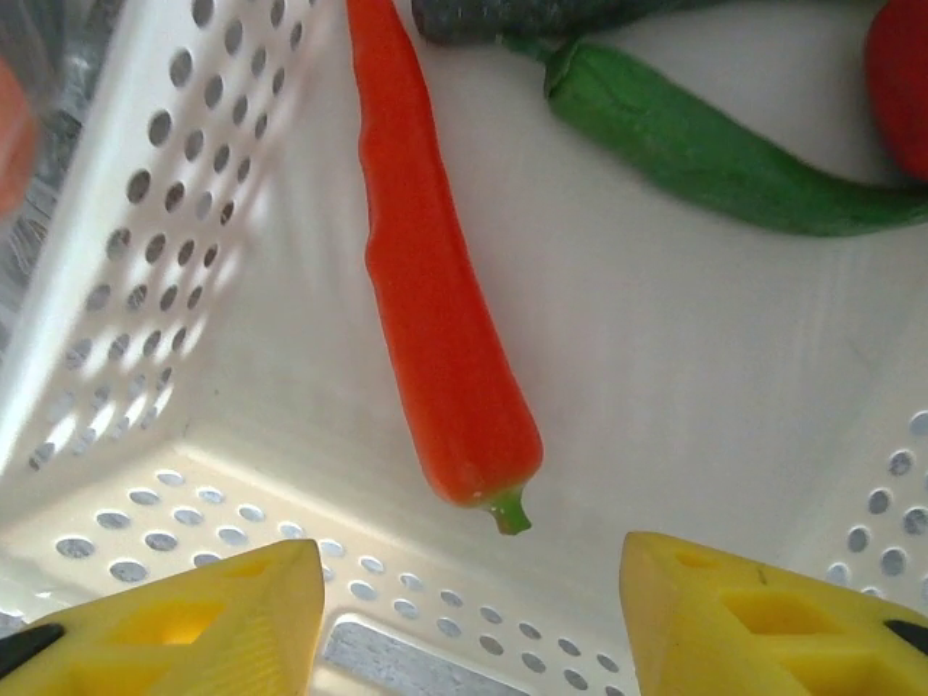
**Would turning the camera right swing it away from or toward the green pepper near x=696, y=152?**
toward

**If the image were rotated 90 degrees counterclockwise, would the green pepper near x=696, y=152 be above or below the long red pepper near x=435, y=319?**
above

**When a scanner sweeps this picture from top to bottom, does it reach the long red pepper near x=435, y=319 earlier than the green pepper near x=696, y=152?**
no

